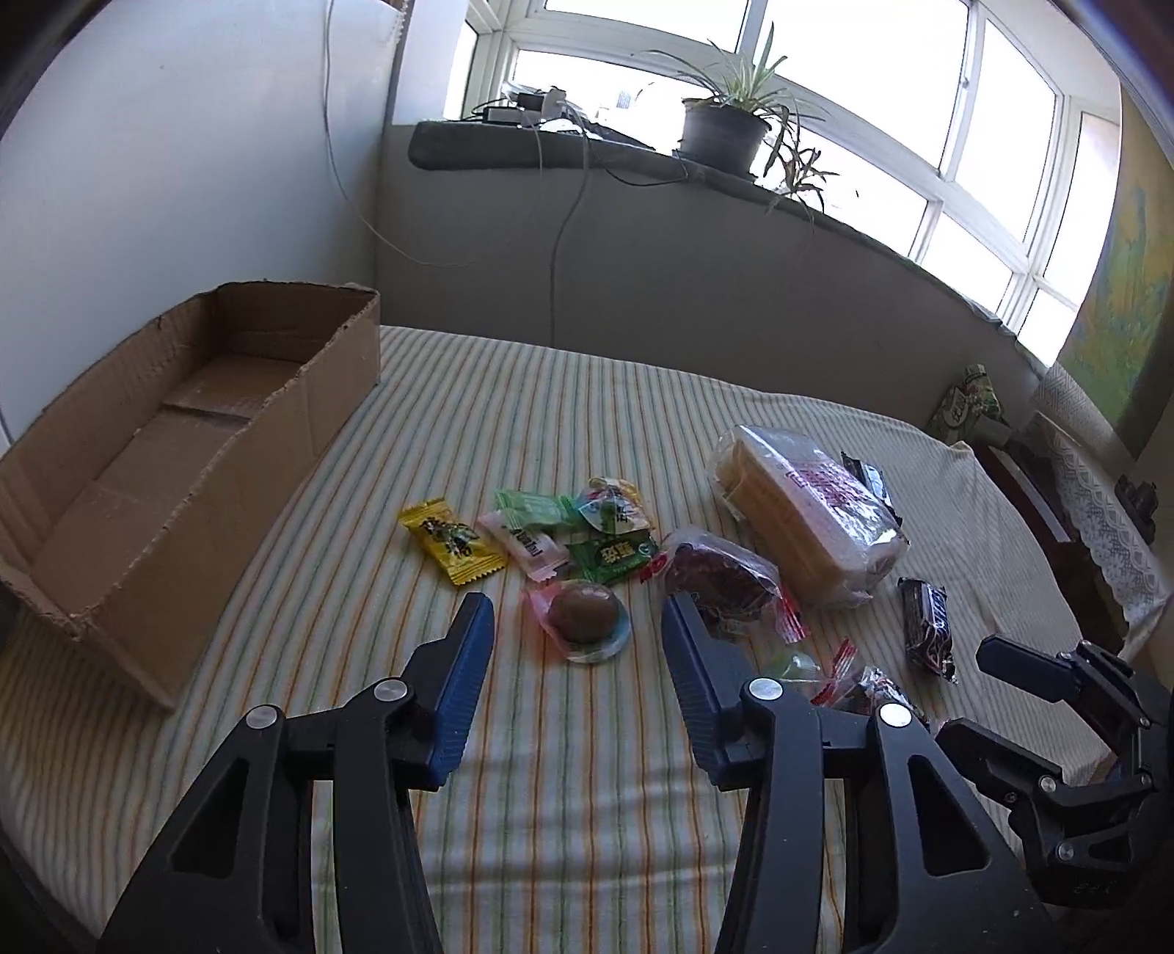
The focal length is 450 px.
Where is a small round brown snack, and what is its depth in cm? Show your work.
Pixel: (585, 610)
Edge pixels: (549, 606), (619, 620)
Apparent span = sqrt((619 - 549)**2 + (620 - 606)**2) = 71 px
Physical span ~ 2.8 cm
Distance from the camera = focal length * physical span / apparent span = 450 * 2.8 / 71 = 17.7 cm
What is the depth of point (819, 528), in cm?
19.2
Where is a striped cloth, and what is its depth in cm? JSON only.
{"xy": [577, 829], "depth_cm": 11.6}
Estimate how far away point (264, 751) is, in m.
0.052
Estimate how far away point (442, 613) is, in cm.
16.8
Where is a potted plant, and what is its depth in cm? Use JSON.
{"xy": [727, 124], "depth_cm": 47.9}
